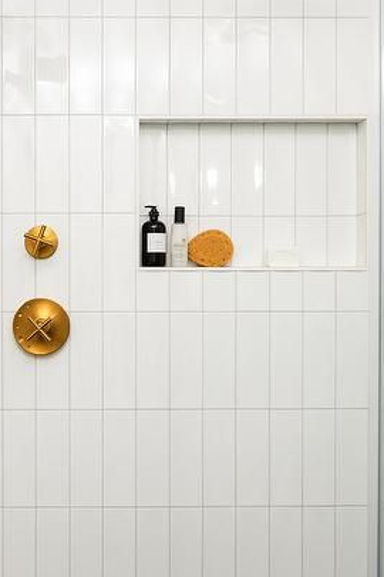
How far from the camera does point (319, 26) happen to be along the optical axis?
237 cm

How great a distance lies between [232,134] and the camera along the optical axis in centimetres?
244

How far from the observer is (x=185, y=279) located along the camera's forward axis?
2335 millimetres

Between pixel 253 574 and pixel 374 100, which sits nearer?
pixel 374 100

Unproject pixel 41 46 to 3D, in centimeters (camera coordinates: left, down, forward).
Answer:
(47, -75, 228)

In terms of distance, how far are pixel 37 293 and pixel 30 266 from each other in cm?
9

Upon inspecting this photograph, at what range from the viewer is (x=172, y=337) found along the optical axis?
234cm

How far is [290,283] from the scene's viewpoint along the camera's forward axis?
236cm

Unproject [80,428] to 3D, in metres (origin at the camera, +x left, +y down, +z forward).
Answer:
(0.35, 0.44, 2.32)

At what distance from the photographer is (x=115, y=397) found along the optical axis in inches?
91.6

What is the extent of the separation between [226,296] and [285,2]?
94 centimetres

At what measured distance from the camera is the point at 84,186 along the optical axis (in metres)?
2.31

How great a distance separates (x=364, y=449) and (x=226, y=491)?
1.49 feet

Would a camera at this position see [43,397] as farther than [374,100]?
Yes

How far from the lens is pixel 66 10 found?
2.29 meters

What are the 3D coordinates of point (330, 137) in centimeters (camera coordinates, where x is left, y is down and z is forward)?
(-45, -50, 247)

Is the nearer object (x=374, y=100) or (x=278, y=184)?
(x=374, y=100)

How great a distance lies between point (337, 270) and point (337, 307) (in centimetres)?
12

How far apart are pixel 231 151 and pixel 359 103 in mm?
429

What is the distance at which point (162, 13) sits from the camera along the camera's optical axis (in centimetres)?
232

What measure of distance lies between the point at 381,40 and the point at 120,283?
1365 mm
